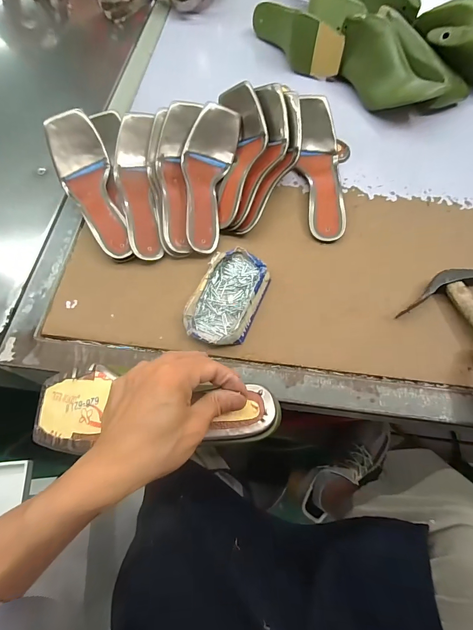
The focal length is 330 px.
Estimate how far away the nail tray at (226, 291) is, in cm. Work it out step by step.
Edge pixels: (248, 251), (205, 343)
Actual size ≈ 12.8 cm
Size in pixels = √((248 - 205)² + (343 - 251)²) = 102 px
Distance from the camera = focal length × actual size / size in pixels = 330 × 12.8 / 102 = 41.4 cm
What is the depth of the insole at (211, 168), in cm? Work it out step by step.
Edge pixels: (220, 105), (192, 249)
Actual size ≈ 21.1 cm
Size in pixels = √((220 - 192)² + (249 - 105)²) = 147 px
Distance from the camera = focal length × actual size / size in pixels = 330 × 21.1 / 147 = 47.4 cm
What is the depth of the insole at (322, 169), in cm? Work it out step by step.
Edge pixels: (324, 97), (318, 241)
Actual size ≈ 21.4 cm
Size in pixels = √((324 - 318)² + (241 - 97)²) = 144 px
Distance from the camera = focal length × actual size / size in pixels = 330 × 21.4 / 144 = 49.0 cm
